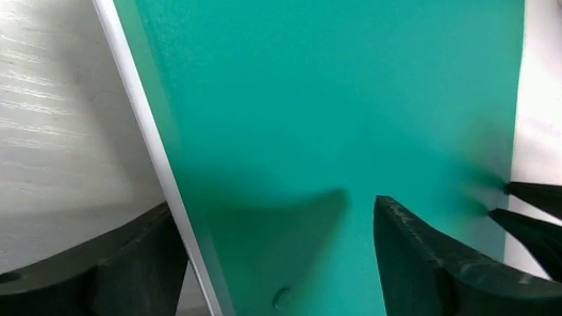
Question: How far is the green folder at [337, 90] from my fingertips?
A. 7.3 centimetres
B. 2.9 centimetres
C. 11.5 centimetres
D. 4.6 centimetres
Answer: D

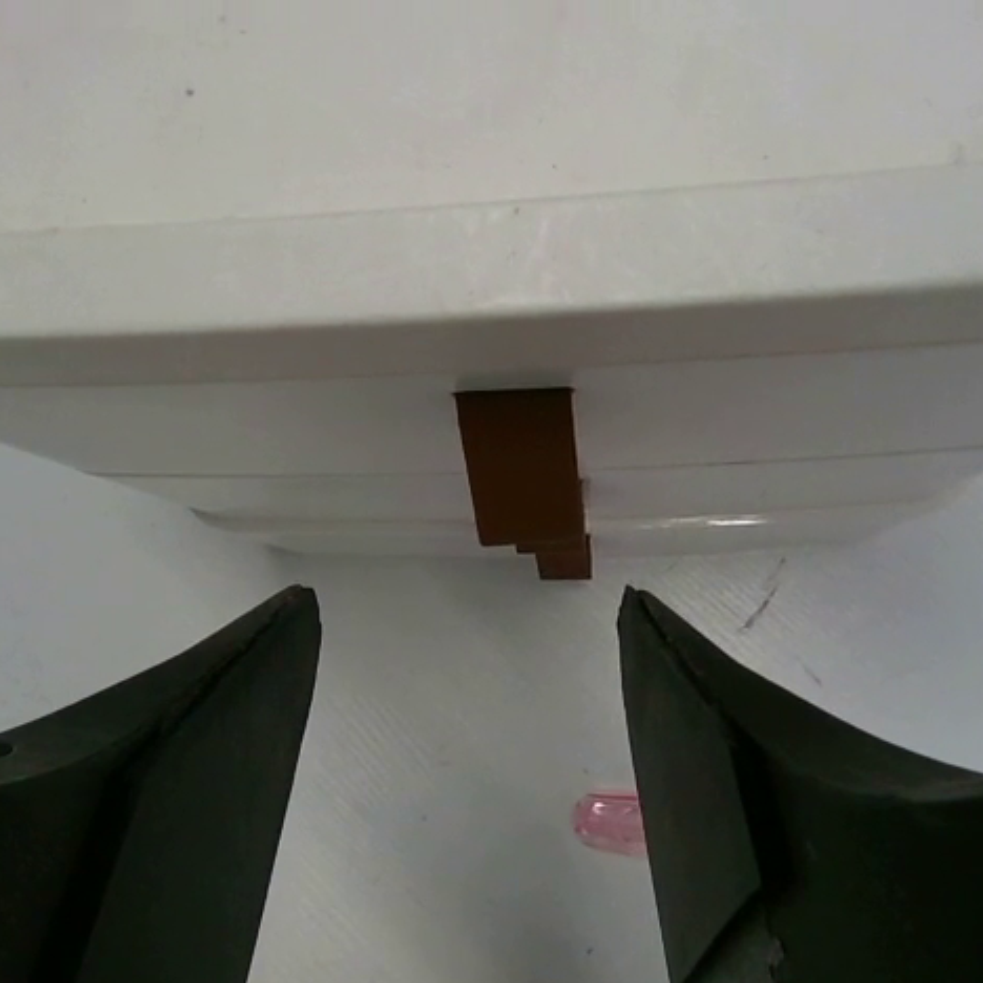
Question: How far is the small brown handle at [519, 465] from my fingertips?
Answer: 2.8 centimetres.

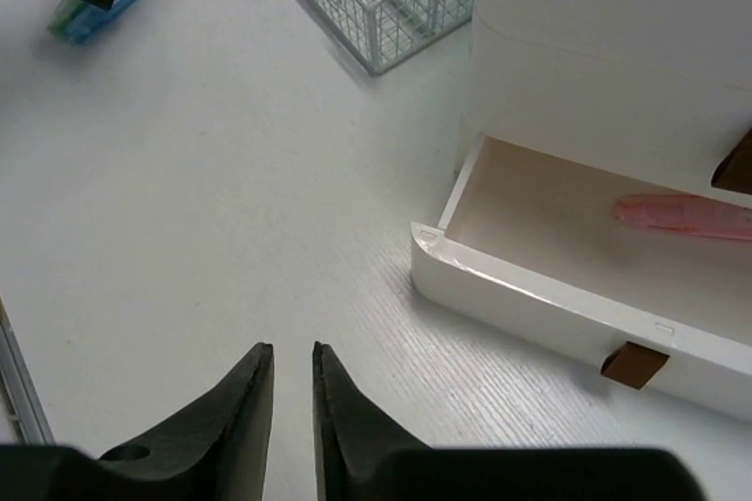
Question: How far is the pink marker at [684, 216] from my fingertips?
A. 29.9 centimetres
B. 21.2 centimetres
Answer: A

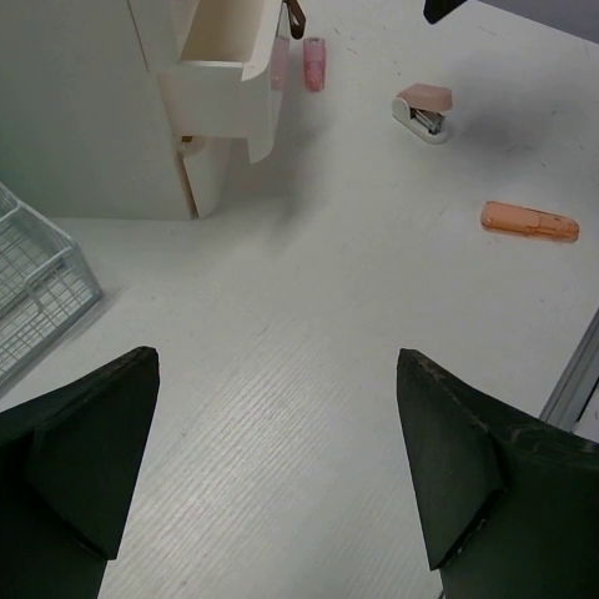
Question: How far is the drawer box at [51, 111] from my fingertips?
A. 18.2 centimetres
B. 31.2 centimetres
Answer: B

